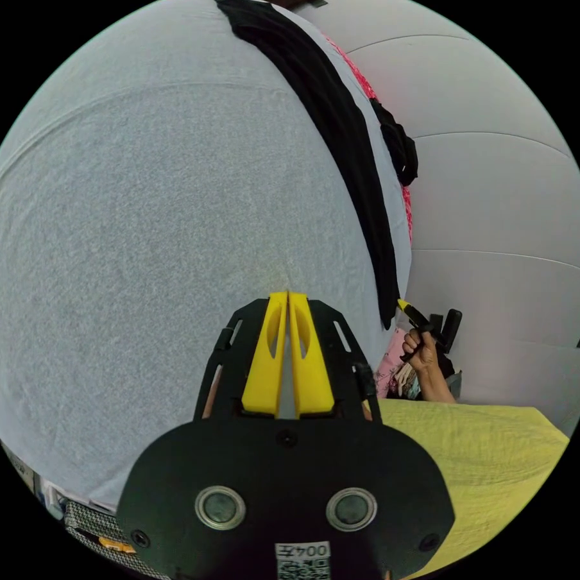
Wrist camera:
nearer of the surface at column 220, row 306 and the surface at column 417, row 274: the surface at column 220, row 306
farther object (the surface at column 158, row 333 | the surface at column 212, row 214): the surface at column 212, row 214
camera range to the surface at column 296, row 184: 20.5 centimeters
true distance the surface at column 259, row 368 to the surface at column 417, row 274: 135.4 centimeters
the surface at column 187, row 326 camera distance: 13.3 centimeters
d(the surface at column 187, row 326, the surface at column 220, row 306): 3.5 centimeters
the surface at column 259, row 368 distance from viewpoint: 7.2 centimeters
